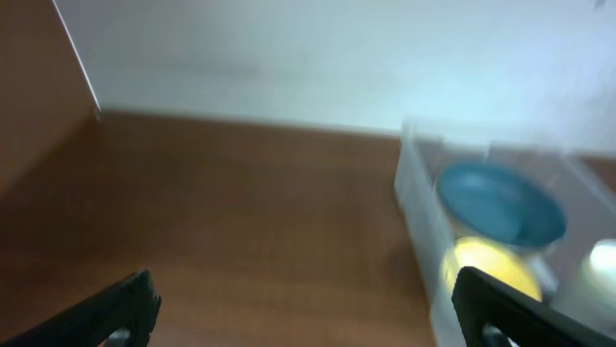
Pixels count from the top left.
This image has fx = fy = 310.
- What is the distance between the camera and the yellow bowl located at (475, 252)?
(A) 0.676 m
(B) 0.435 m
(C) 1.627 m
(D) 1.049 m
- B
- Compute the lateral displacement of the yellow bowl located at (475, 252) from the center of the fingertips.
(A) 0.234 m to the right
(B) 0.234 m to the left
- A
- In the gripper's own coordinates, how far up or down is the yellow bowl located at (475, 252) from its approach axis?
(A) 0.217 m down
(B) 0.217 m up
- A
